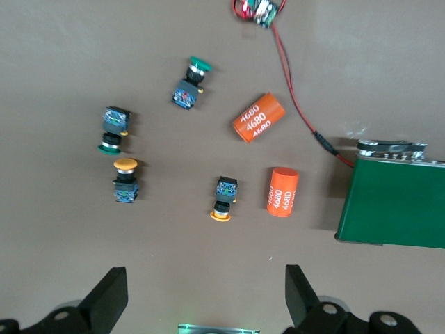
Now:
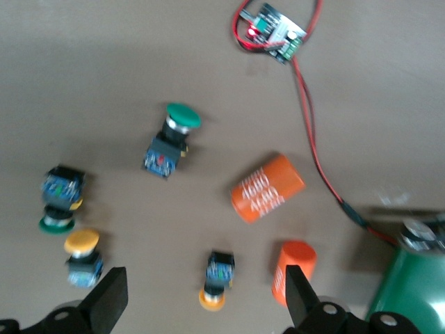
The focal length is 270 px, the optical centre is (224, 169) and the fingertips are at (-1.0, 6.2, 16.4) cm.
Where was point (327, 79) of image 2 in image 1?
[297, 39]
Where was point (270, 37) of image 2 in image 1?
[257, 9]
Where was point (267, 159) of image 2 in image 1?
[258, 98]
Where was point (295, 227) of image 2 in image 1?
[282, 155]
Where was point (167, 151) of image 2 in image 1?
[189, 88]
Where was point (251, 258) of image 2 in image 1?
[250, 184]
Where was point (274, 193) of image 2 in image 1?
[263, 117]
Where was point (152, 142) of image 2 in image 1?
[179, 83]
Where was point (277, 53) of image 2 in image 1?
[262, 22]
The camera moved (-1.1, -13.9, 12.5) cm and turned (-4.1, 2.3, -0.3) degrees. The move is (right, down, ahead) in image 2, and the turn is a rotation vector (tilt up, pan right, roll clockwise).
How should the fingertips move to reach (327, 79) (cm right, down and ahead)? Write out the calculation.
In image 1: (297, 39)
Lens distortion: small
Corrected for the turn = (297, 39) rotated by (4.1, -2.3, 0.3) degrees = (289, 16)
Shift in y = 16 - 79 = -63 px
Pixels from centre = 16 - 169 = -153 px
Depth = (focal length * move down - pixels from centre * move ahead) / shift = (270 * (-13.9) - (-153) * 12.5) / (-63) = (-3753 - (-1912.5)) / (-63) = -1840.5 / (-63) = 29.2 cm
Right of the camera = (x - centre x) * depth / focal length = (327 - 224) * 29.2 / 270 = 11.1 cm
Down from the camera = (y - centre y) * depth / focal length = (79 - 169) * 29.2 / 270 = -9.7 cm
From the fingertips = (right, down, depth) - fingertips = (11.1, -9.7, 29.2) - (-1.0, 6.2, 16.4) = (12.1, -15.9, 12.8) cm
Between the fingers? no
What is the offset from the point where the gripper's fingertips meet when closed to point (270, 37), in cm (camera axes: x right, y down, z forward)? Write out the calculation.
In image 1: (257, 9)
Lens distortion: small
Corrected for the turn = (257, 9) rotated by (4.1, -2.3, 0.3) degrees = (248, -17)
Shift in y = -17 - 37 = -54 px
Pixels from centre = -17 - 169 = -186 px
Depth = (focal length * move down - pixels from centre * move ahead) / shift = (270 * (-13.9) - (-186) * 12.5) / (-54) = (-3753 - (-2325)) / (-54) = -1428 / (-54) = 26.4 cm
Right of the camera ~ 4.6 cm
Down from the camera ~ -13.1 cm
From the fingertips = (right, down, depth) - fingertips = (4.6, -13.1, 26.4) - (-1.0, 6.2, 16.4) = (5.6, -19.3, 10.0) cm
Between the fingers? no
